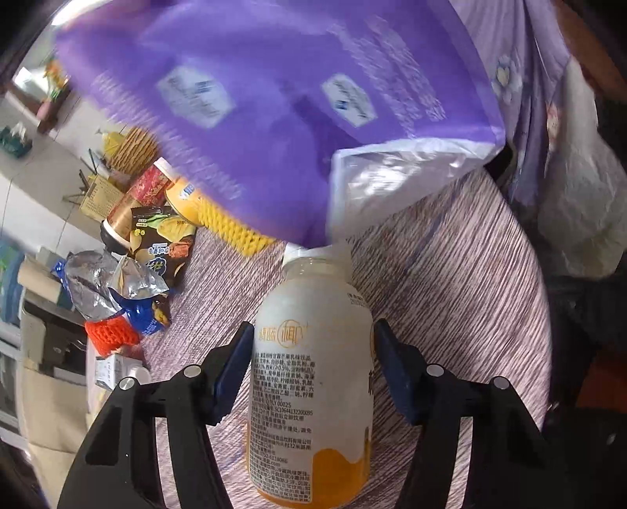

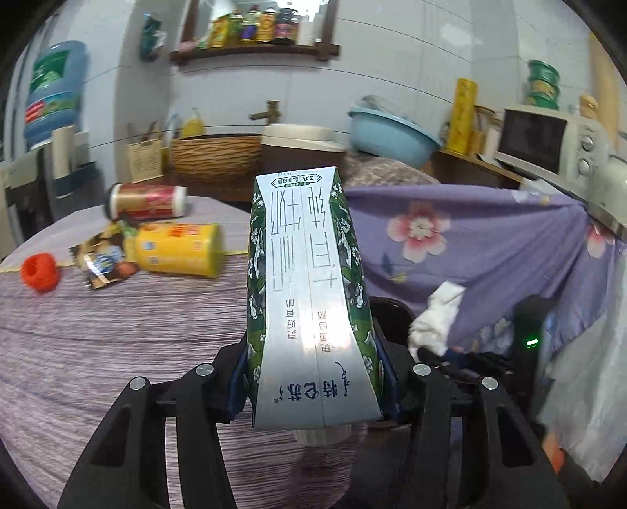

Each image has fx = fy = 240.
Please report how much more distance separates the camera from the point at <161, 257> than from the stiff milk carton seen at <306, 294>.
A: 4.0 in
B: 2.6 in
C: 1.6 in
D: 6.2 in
D
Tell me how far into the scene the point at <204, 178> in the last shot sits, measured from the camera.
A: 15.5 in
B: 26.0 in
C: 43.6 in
B
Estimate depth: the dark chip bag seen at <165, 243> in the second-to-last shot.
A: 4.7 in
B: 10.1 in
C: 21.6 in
B
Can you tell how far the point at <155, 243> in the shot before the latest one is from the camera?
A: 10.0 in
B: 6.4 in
A
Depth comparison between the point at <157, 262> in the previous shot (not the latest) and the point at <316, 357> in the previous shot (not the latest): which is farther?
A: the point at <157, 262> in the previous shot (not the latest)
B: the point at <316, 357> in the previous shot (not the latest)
A
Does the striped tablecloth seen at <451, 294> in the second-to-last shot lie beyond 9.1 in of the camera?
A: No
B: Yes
A
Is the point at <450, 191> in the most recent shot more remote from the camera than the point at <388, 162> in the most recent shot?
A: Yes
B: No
B
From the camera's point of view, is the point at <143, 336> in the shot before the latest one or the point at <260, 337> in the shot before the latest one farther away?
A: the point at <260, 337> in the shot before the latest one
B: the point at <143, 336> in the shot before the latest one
B
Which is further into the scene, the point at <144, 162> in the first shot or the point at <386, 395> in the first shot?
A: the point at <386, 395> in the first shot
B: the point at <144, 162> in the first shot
B
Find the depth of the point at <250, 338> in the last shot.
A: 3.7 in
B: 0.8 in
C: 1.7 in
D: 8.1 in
A
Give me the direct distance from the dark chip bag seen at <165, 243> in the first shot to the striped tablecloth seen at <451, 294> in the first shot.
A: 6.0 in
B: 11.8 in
B
